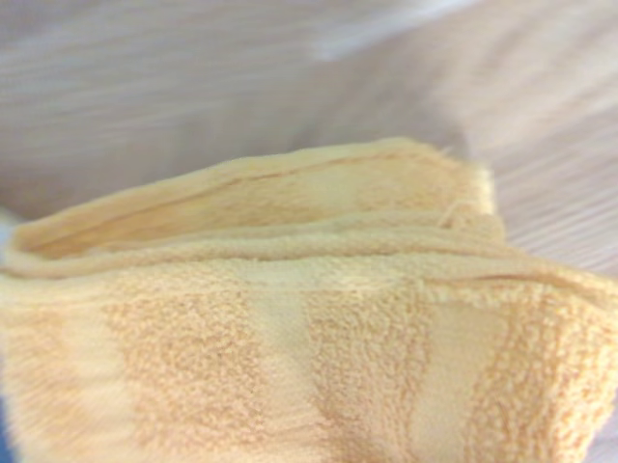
Range to pixel (x=329, y=73) in cm? Digits only. 21.7
Give an estimate of the distance between pixel (x=329, y=73) and pixel (x=521, y=199). In cm, please. Digits only. 8.5
From this vantage point, how far off is pixel (x=521, y=199) in cm? Digits only. 21.6
Between pixel (x=573, y=113) and pixel (x=457, y=48), what's the distance in cm? Digits only. 4.8
What is the direct line distance between pixel (x=295, y=78) and pixel (x=310, y=95) in cm? Digits only. 0.8
